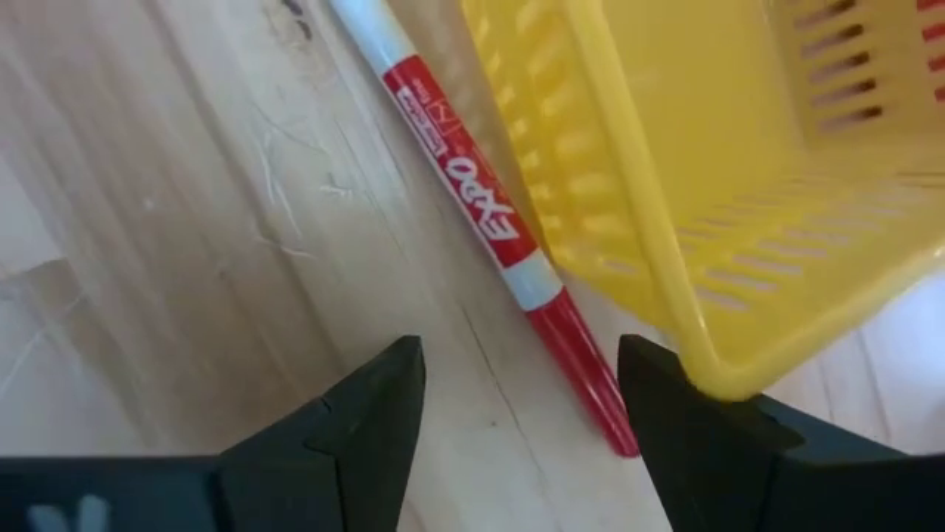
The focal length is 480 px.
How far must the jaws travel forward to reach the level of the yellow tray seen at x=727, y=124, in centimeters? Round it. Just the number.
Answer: 3
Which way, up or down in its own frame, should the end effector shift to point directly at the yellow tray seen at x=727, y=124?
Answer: up
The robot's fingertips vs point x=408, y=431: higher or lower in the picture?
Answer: Higher.
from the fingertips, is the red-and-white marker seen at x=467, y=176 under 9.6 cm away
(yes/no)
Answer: Yes.
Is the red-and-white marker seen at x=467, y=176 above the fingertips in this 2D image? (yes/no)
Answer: Yes.
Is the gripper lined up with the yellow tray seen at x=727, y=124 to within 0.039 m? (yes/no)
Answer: No.
